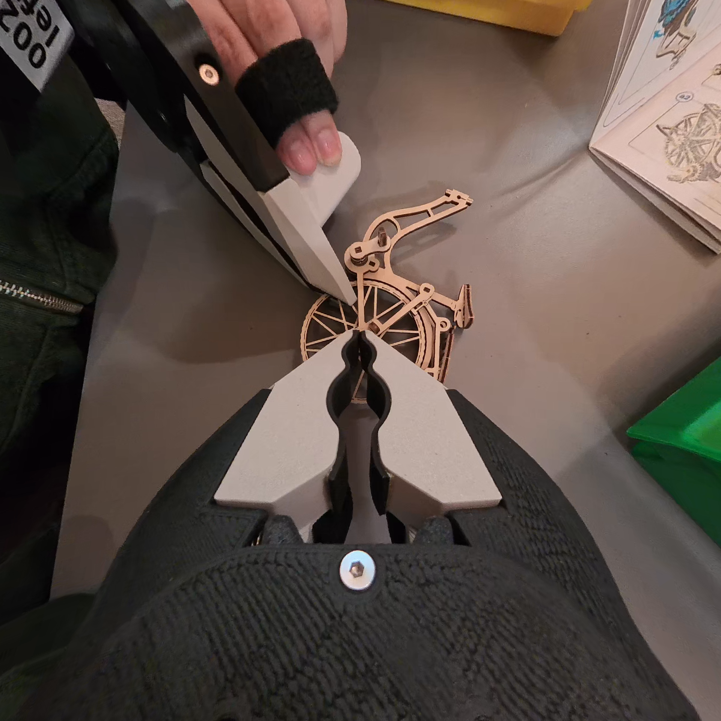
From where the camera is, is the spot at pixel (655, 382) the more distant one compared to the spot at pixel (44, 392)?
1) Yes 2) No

2

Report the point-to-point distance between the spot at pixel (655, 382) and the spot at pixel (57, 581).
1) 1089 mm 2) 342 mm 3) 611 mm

2

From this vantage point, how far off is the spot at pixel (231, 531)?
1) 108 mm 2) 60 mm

2

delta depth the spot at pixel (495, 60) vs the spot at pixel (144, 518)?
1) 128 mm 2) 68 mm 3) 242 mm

1

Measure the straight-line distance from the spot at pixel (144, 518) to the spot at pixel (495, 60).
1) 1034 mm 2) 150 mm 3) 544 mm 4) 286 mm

4

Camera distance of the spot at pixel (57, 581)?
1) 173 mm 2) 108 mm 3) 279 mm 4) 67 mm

1

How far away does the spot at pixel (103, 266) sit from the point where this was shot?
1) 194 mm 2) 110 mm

1

